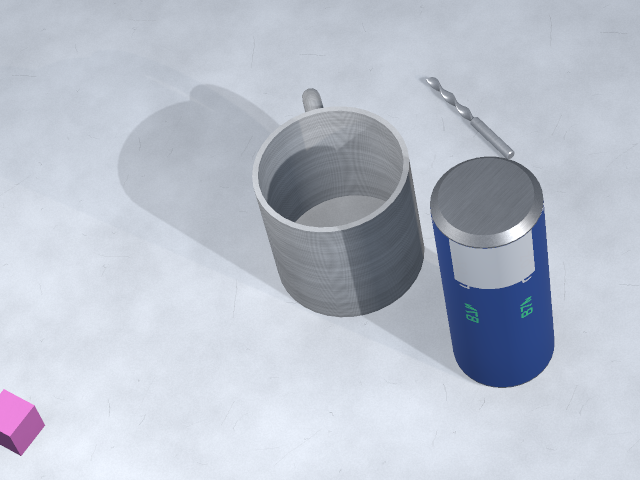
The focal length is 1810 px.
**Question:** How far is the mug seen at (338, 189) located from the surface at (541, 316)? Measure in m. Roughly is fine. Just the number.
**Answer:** 0.17

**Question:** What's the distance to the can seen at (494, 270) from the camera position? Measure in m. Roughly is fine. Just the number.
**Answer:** 0.85

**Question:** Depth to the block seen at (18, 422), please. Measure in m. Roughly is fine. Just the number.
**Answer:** 0.94

